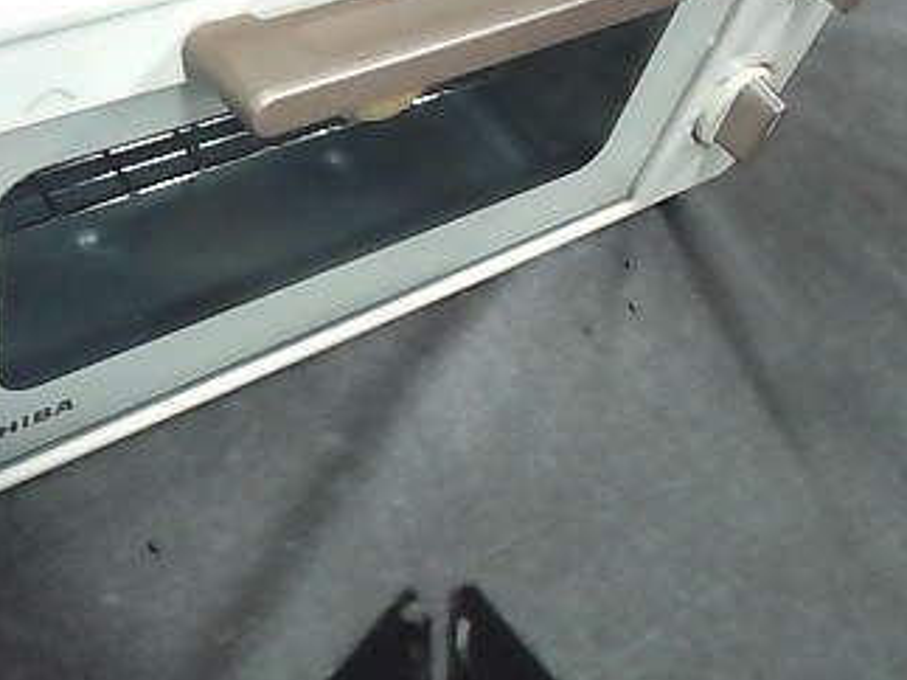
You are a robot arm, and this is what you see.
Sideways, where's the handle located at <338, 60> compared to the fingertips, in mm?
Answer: left 23 mm
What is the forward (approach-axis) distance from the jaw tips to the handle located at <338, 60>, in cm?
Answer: 16.7 cm
